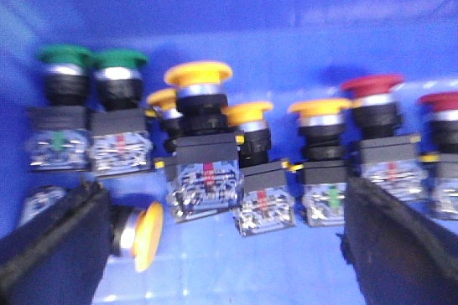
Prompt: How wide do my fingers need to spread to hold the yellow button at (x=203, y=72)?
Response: 12 millimeters

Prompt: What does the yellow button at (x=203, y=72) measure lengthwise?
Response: 37 millimeters

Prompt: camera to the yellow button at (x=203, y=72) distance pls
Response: 222 millimeters

